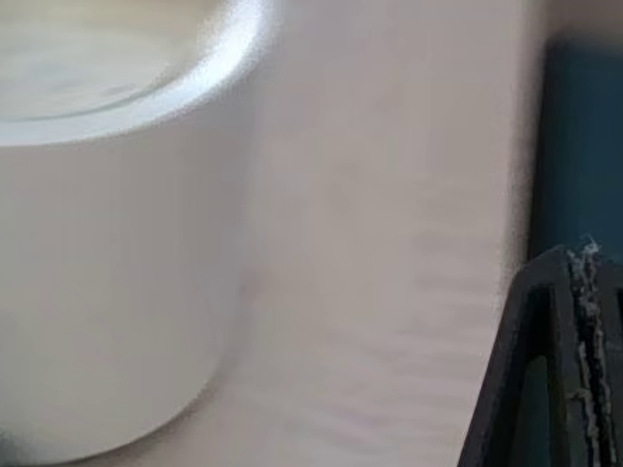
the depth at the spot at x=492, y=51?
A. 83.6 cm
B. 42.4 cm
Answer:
A. 83.6 cm
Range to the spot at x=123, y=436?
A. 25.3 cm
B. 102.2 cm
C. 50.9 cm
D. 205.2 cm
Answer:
C. 50.9 cm
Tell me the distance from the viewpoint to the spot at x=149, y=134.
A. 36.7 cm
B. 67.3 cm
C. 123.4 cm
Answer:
A. 36.7 cm
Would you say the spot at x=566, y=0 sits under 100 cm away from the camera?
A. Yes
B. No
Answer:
B. No
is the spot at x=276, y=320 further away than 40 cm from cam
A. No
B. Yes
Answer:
B. Yes
